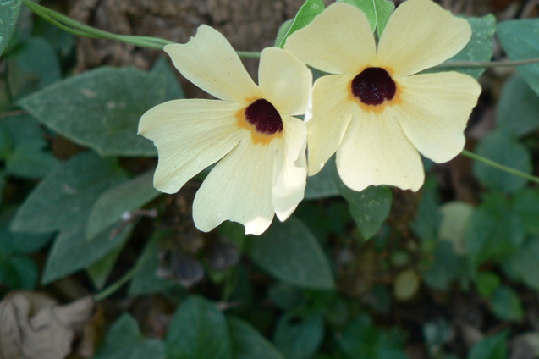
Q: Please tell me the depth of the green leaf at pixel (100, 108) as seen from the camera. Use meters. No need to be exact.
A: It's about 0.21 m away.
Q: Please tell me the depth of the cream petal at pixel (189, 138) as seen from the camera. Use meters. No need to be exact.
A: It's about 0.15 m away.
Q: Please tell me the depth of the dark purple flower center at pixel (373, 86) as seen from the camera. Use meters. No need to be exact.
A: It's about 0.15 m away.
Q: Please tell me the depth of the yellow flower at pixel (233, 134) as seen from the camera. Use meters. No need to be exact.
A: It's about 0.15 m away.
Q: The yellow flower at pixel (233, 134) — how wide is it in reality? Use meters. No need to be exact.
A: 0.04 m or so.
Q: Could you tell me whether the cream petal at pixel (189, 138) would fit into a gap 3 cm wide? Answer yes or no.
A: yes
